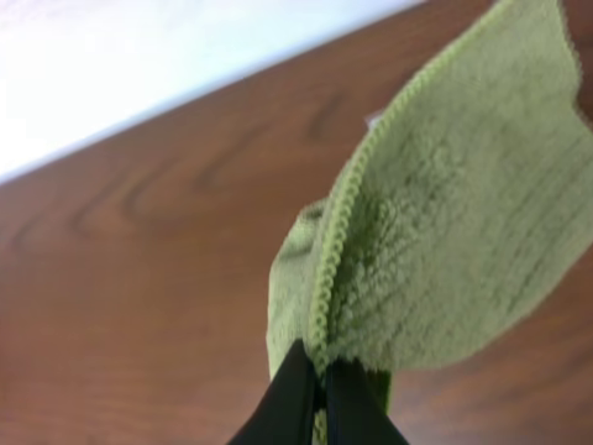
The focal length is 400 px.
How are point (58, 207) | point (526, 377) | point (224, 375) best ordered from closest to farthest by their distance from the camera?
point (526, 377), point (224, 375), point (58, 207)

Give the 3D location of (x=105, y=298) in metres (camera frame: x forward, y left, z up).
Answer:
(0.456, 0.211, -0.085)

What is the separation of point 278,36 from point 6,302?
1.581 feet

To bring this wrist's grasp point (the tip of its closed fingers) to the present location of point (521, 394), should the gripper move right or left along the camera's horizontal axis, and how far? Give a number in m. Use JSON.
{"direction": "right", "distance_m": 0.144}

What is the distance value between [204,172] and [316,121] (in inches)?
5.25

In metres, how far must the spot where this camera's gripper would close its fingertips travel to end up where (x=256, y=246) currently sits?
0.29

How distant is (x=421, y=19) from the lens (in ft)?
1.14

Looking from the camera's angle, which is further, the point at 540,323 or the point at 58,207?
the point at 58,207

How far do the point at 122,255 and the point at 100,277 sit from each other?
1.59 inches

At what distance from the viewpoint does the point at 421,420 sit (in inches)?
11.07

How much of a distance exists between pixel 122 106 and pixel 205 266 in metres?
0.24

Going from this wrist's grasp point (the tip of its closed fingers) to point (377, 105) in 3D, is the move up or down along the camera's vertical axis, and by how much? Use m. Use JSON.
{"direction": "up", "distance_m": 0.137}

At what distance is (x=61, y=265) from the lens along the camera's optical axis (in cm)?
50.6

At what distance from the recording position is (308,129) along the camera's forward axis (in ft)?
1.24

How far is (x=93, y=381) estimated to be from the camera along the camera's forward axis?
439 mm

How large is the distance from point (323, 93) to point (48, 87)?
0.32 meters

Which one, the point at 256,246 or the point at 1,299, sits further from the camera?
the point at 1,299

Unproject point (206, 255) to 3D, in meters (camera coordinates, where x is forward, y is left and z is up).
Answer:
(0.403, 0.088, -0.032)

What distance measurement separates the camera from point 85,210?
506 mm

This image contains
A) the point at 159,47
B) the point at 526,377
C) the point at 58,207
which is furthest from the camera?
the point at 58,207

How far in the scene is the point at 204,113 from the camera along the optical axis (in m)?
0.45

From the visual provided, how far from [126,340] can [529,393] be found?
14.72 inches

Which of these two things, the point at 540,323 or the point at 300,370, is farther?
the point at 540,323

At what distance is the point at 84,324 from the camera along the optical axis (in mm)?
464

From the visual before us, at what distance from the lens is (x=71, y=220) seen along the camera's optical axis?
0.52 m

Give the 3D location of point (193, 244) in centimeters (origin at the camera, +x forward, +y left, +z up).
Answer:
(41.4, 10.4, -2.2)

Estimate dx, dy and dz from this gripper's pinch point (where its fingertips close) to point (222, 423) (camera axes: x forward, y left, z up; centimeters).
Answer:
(26.1, 6.9, -14.2)
